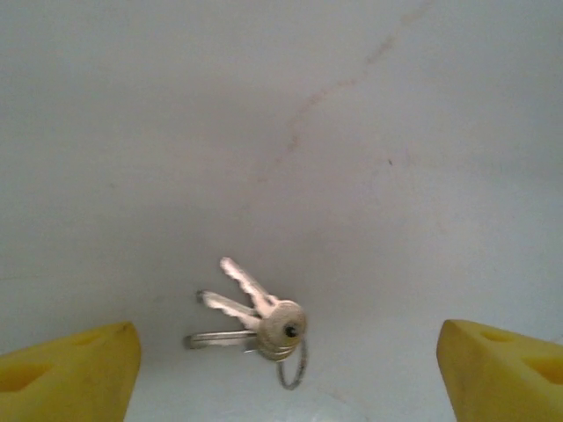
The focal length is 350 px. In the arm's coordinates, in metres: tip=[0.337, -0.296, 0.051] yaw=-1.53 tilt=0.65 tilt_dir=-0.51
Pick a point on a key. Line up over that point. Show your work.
Key: pixel (280, 327)
Spot straight below the gripper: (255, 316)
Offset right in the picture ≈ 0.009 m
Offset up in the picture ≈ -0.004 m
Picture right, in the arm's axes = (cos(yaw), sin(yaw)) = (cos(-1.53), sin(-1.53)) = (0.041, -0.999)
Picture up, in the arm's axes = (-sin(yaw), cos(yaw)) = (0.999, 0.041)
Move = offset right × picture right + offset up × picture up = 0.009 × (0.041, -0.999) + (-0.004) × (0.999, 0.041) = (-0.004, -0.009) m
New position = tip + move = (0.337, -0.296) + (-0.004, -0.009) = (0.333, -0.305) m
Distance to move = √((-0.004)² + (-0.009)²) = 0.010 m
Lined up to begin with (within 0.02 m)? 0.010 < 0.02, so yes
